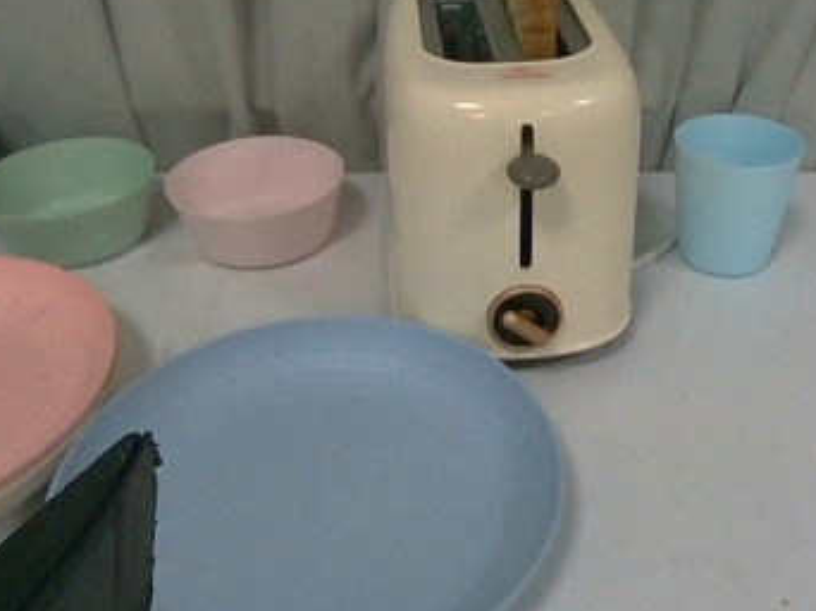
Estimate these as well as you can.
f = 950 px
Query: How far are the tips of the gripper jaws from the blue plate near (320, 504)?
Options: 349 mm | 740 mm
Result: 349 mm
